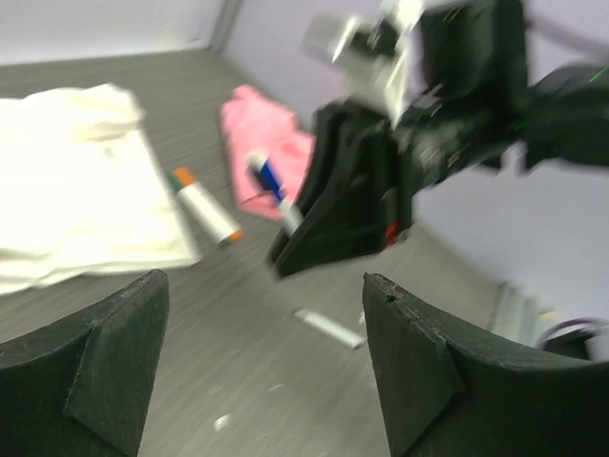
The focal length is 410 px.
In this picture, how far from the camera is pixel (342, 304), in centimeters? ~50.8 cm
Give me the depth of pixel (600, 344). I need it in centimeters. ~40.3 cm
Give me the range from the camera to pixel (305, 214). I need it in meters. ~0.301 m
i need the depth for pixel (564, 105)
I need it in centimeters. ~27.4 cm
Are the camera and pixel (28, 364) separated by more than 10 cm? no
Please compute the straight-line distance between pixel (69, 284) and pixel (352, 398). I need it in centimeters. ~29.7 cm
